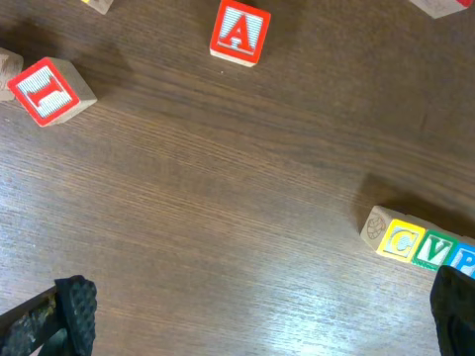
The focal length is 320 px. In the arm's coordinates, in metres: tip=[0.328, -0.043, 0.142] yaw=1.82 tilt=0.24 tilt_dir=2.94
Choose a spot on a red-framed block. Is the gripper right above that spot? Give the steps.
Red-framed block: pixel (49, 88)
Going straight down, the gripper lands at: (231, 175)
Error right in the image ≈ -0.106 m
Error up in the image ≈ 0.061 m
Image right, in the arm's axes = (cos(yaw), sin(yaw)) = (cos(1.82), sin(1.82)) = (-0.247, 0.969)
Image up, in the arm's axes = (-sin(yaw), cos(yaw)) = (-0.969, -0.247)
Move = error right × image right + error up × image up = -0.106 × (-0.247, 0.969) + 0.061 × (-0.969, -0.247) = (-0.033, -0.118) m
Goal = tip + move = (0.328, -0.043) + (-0.033, -0.118) = (0.295, -0.161) m
Length of the move = √((-0.033)² + (-0.118)²) = 0.123 m
Lined up (within 0.02 m)? 0.123 ≥ 0.02, so no
